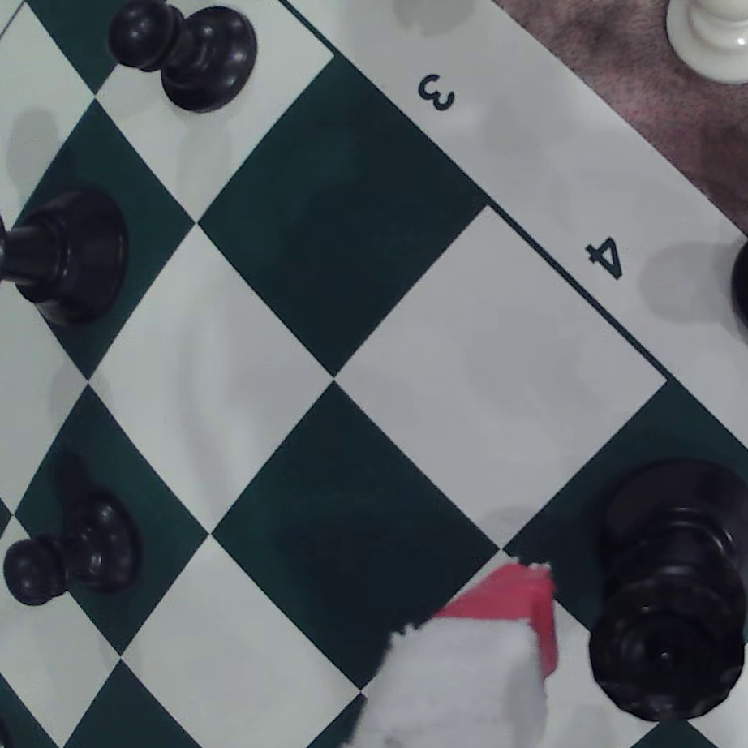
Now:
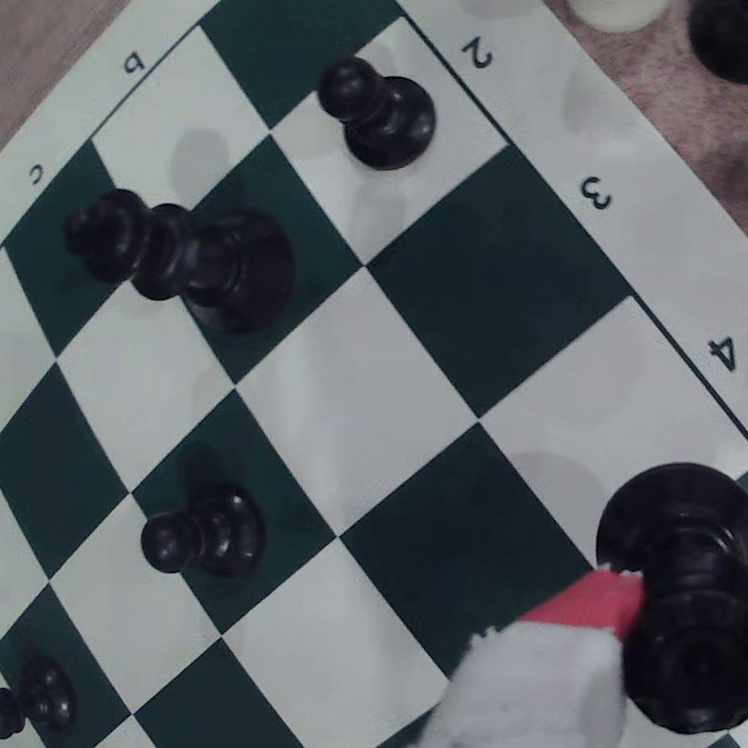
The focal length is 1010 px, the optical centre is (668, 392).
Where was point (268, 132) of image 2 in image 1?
[94, 97]
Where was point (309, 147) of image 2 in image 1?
[132, 103]
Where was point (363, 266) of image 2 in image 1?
[195, 224]
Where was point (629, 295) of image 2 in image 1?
[485, 205]
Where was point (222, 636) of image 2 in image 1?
[121, 657]
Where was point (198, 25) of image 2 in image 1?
[25, 2]
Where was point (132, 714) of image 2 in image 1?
out of view
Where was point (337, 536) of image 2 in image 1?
[208, 533]
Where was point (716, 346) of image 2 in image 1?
[596, 251]
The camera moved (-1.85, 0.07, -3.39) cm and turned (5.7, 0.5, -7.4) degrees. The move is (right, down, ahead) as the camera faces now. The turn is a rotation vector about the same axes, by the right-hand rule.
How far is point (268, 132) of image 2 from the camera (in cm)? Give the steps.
Same point in image 1: (94, 97)
Lens distortion: too large to triangulate
Depth by eye ≈ 18.6 cm
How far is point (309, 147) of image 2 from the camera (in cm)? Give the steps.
Same point in image 1: (132, 103)
Lens distortion: too large to triangulate
Depth by eye ≈ 18.6 cm
